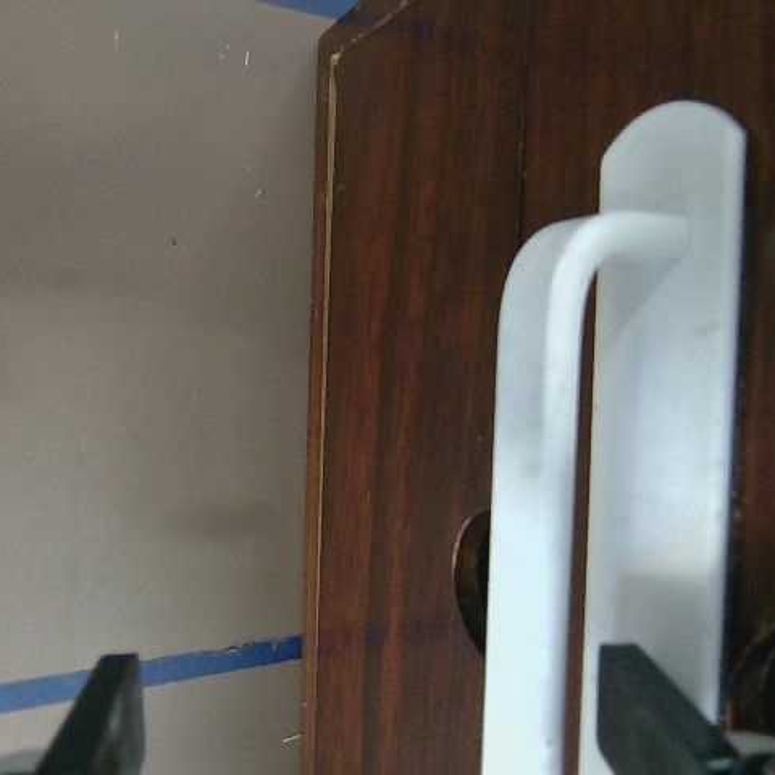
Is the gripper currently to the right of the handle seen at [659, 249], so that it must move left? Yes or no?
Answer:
no
